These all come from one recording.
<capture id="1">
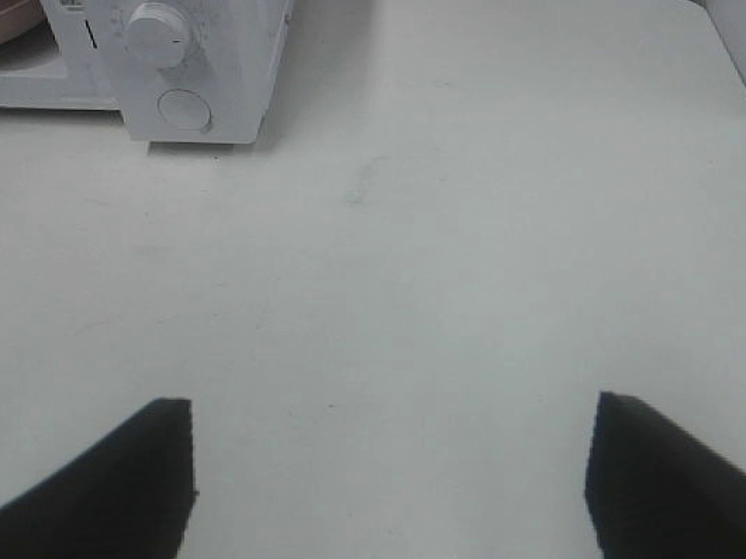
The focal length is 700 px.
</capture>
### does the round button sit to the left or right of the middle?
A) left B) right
A)

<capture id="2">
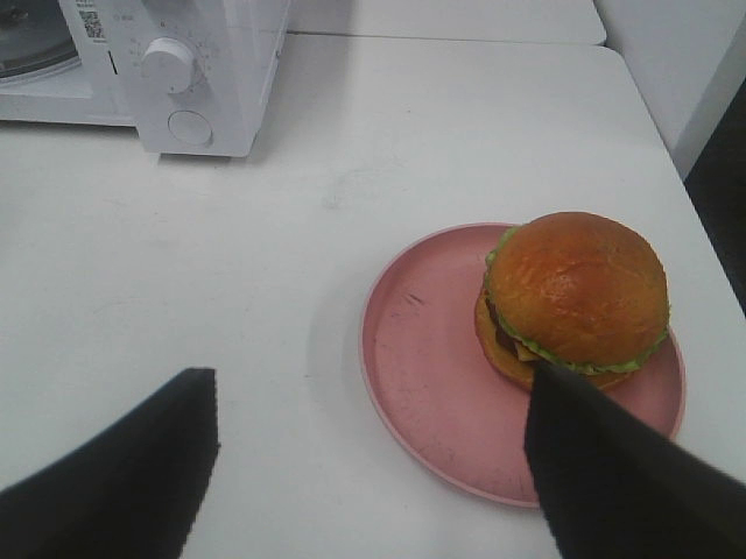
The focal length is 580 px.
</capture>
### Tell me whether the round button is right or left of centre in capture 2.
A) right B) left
B)

